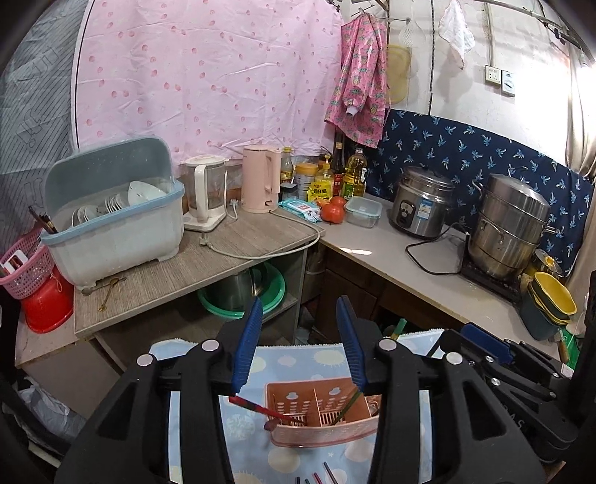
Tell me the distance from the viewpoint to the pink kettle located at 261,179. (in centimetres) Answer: It's roughly 79.5 cm from the lens.
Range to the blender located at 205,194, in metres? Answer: Around 0.656 m.
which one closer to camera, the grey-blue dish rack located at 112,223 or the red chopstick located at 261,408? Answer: The red chopstick is closest.
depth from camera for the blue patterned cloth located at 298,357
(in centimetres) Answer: Roughly 40.7 cm.
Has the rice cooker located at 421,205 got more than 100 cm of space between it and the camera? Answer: No.
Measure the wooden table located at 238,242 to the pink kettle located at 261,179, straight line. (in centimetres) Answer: It's about 26.4 cm.
